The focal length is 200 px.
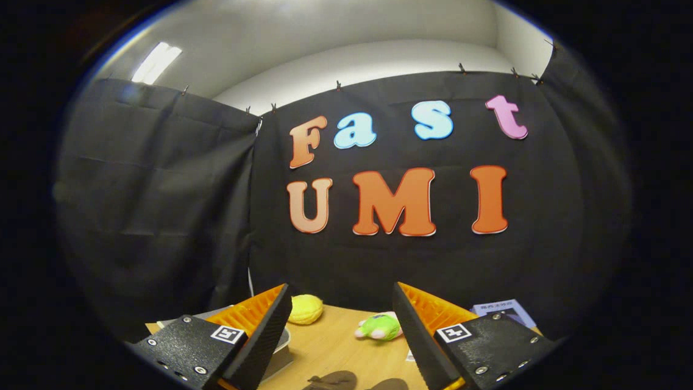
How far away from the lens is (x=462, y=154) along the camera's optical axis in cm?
72.5

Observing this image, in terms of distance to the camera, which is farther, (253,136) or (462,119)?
(253,136)

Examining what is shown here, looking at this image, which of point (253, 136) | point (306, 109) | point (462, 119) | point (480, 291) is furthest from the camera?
point (253, 136)

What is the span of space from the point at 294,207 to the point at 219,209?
46.0 cm

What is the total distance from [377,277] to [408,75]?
1215 mm

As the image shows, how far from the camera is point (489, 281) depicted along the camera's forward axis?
0.566m

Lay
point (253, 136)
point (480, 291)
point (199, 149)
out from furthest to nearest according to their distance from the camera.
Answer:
point (253, 136) → point (199, 149) → point (480, 291)

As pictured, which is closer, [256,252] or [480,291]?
[480,291]

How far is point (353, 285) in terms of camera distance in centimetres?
82.7

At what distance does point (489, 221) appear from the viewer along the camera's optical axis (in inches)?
24.77

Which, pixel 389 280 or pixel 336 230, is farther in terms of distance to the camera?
pixel 336 230

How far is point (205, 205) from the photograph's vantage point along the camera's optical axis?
0.914m

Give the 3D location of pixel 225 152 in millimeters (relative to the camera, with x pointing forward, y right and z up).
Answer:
(1123, -794, 334)

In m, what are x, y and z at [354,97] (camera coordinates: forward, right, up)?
(1.042, 0.047, 0.653)

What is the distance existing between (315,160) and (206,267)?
0.916 m

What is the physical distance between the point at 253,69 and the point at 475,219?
3.205m

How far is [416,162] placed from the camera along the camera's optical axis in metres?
0.813

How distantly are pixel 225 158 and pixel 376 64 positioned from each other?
1593 mm

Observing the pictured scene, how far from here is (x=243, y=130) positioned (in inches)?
50.62

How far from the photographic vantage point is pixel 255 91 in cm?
210.0

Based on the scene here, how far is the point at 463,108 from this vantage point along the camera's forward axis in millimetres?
742

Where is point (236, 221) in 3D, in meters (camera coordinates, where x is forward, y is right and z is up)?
(1.051, -0.650, -0.175)

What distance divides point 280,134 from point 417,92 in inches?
36.01
